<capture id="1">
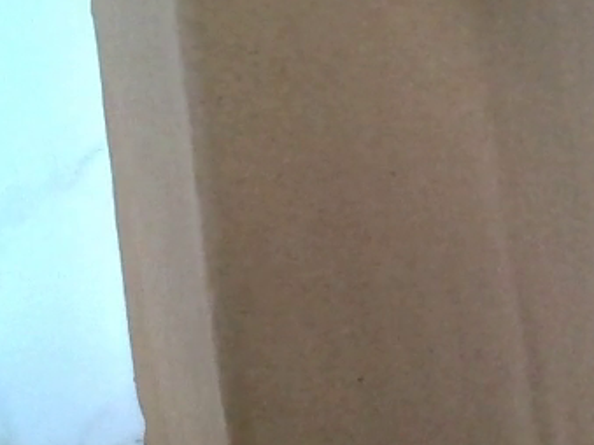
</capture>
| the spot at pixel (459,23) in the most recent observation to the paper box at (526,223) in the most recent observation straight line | 3.0 cm |
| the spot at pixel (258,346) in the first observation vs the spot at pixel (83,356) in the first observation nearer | The spot at pixel (258,346) in the first observation |
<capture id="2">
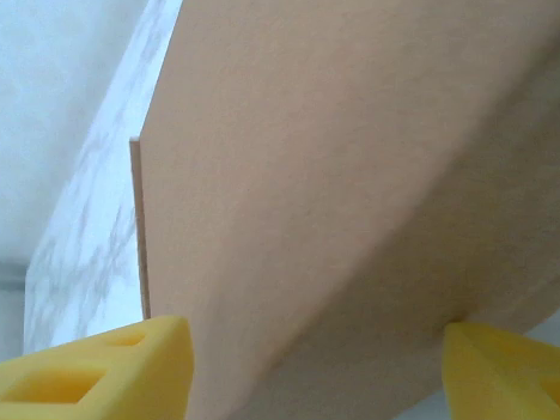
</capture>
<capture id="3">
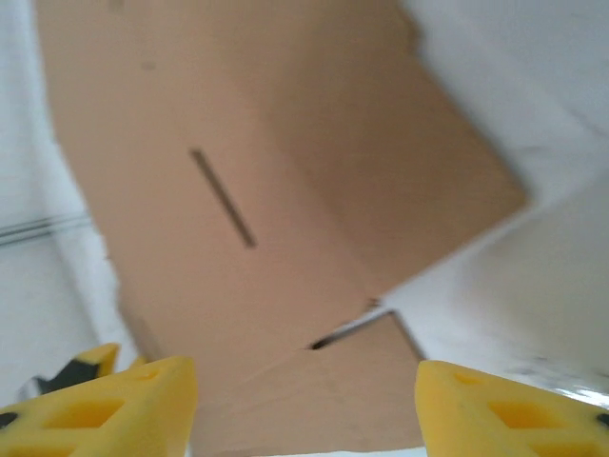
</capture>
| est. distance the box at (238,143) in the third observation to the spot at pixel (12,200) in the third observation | 82.3 cm |
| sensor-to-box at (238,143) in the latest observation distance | 17.0 cm |
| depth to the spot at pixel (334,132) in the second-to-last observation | 8.2 cm |
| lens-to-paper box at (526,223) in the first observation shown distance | 9.8 cm |
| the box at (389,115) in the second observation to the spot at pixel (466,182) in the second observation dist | 1.6 cm |
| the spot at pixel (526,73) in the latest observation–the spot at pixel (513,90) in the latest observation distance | 0.4 cm |
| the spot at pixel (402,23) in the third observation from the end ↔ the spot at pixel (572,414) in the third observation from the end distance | 6.0 cm |
